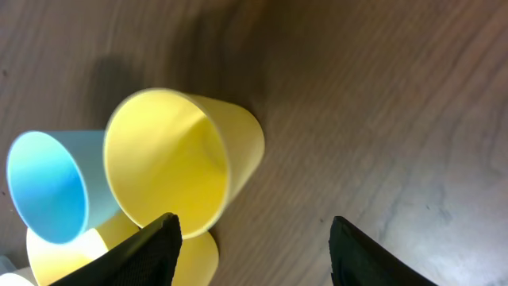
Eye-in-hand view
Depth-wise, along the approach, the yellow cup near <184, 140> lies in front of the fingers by 10 centimeters.
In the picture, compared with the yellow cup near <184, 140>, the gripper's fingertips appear lower.
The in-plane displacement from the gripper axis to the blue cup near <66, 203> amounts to 14 centimeters to the left and 5 centimeters down.
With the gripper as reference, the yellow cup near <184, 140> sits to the left.
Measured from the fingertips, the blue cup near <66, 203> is 17 centimeters away.
